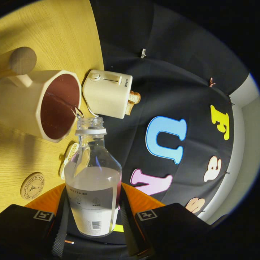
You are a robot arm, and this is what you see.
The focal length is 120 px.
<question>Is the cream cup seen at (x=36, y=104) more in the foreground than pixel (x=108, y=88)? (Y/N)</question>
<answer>Y.</answer>
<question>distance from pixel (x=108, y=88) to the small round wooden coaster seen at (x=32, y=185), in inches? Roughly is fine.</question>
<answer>15</answer>
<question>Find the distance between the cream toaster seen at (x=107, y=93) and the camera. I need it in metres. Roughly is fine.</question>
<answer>0.36</answer>
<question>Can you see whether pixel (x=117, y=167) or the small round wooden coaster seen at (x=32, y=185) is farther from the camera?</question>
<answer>small round wooden coaster seen at (x=32, y=185)</answer>
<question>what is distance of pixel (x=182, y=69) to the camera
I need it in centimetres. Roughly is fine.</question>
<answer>89</answer>
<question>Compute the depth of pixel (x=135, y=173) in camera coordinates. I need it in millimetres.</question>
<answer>675</answer>
